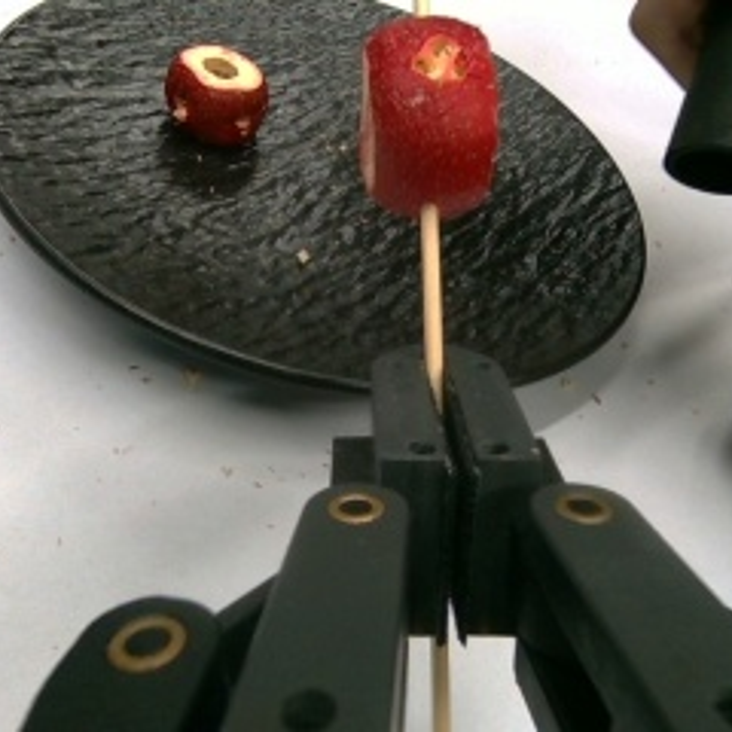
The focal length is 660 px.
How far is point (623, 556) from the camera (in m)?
0.063
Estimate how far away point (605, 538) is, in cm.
6.6
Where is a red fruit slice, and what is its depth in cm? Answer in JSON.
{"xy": [218, 86], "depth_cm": 19.6}
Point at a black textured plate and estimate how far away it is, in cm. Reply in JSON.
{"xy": [239, 245], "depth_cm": 18.1}
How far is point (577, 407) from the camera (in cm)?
19.2
